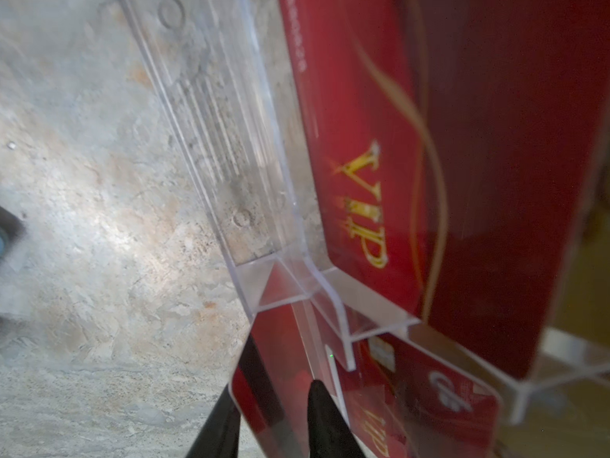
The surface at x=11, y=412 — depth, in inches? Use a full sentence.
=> In this image, the depth of the surface at x=11, y=412 is roughly 4.2 inches.
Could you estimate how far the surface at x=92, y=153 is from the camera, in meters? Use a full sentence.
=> The z-distance from the camera to the surface at x=92, y=153 is 0.080 meters.
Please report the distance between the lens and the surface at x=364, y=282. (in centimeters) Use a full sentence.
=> Looking through the camera, the surface at x=364, y=282 is about 7.6 centimeters away.
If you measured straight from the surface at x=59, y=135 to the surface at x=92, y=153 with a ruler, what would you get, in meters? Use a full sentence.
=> Going straight from the surface at x=59, y=135 to the surface at x=92, y=153 covers 0.010 meters.
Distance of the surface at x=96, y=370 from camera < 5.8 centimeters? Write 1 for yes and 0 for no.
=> 0
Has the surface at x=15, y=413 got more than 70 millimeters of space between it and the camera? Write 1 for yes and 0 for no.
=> 1
